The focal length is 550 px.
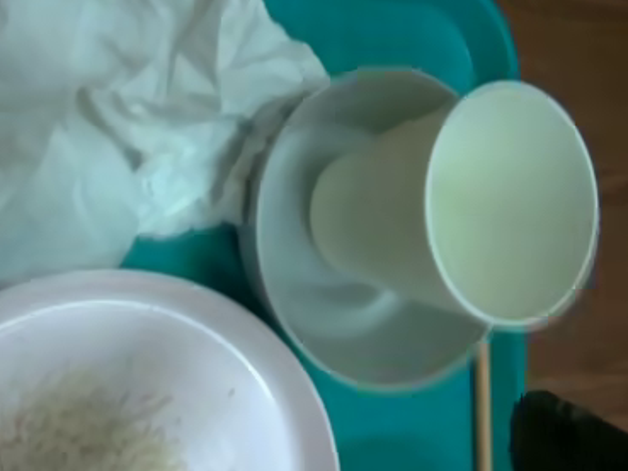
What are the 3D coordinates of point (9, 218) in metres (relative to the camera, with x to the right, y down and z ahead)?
(-0.098, -0.005, 0.168)

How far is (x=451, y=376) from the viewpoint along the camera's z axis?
290 mm

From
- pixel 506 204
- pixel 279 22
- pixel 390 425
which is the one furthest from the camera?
pixel 390 425

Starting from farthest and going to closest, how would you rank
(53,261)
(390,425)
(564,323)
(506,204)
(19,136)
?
(564,323), (390,425), (506,204), (53,261), (19,136)

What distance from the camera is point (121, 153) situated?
0.181 m

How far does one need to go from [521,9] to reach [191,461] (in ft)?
0.946

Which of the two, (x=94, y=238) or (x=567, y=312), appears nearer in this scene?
(x=94, y=238)

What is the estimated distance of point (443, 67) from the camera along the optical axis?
283mm

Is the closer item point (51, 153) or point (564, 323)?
point (51, 153)

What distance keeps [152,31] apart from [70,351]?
0.377 ft

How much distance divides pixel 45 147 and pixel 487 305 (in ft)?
0.483

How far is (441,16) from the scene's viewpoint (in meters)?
0.280

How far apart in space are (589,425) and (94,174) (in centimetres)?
15.4

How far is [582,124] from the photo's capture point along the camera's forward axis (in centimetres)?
34.0

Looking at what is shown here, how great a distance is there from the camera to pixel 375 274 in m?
0.202

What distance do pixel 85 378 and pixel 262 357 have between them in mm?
68

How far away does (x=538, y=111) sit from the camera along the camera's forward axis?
0.614 feet

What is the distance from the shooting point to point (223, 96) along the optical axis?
7.97 inches

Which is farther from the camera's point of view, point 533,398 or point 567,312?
point 567,312

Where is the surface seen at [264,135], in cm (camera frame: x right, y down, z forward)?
(-2.0, -3.9, 21.5)

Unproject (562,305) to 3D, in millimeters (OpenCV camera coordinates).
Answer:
(81, 23, 192)

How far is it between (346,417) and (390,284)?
0.092m

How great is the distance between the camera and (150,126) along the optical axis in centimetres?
18.3
